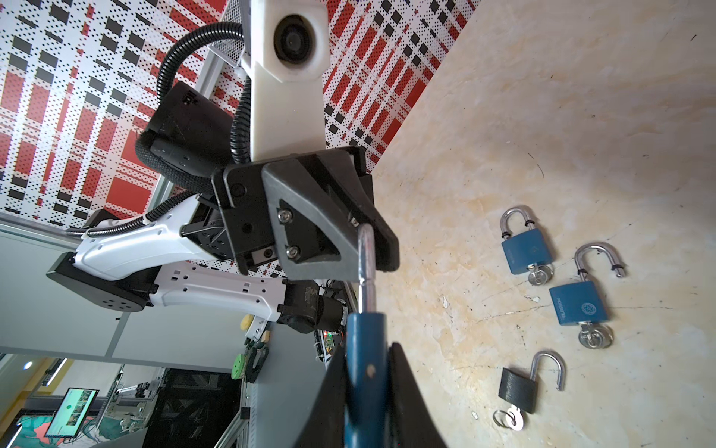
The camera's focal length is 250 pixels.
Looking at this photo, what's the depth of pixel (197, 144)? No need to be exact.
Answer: 18 centimeters
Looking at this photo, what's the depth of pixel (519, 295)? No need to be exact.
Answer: 30 centimeters
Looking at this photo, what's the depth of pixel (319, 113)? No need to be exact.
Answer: 15 centimeters
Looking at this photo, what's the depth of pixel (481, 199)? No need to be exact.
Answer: 38 centimeters
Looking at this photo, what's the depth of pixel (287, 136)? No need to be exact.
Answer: 15 centimeters
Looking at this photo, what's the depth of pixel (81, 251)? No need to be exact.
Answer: 31 centimeters
